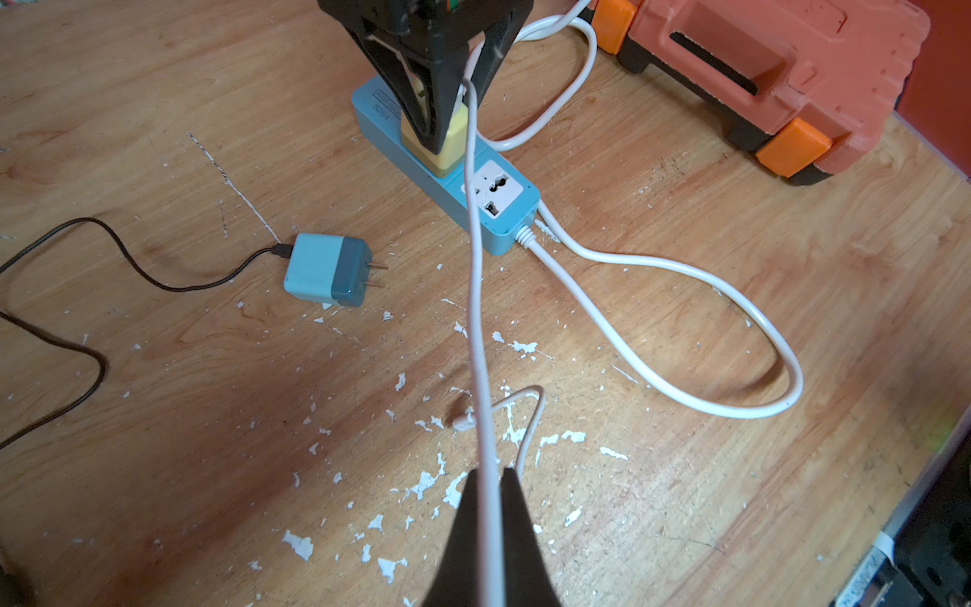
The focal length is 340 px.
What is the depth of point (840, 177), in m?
0.315
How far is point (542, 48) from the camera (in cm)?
32.7
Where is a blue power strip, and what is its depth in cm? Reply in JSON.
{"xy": [503, 220], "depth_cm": 23.9}
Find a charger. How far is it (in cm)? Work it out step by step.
Position in the image: (328, 270)
Edges: (330, 303), (341, 236)
Size in pixels = √((341 - 330)² + (303 - 236)²) = 68 px
Physical size ≈ 4.2 cm
Depth = focal length · physical size / size in pixels = 340 · 4.2 / 68 = 21.0 cm
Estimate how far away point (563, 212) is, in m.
0.279
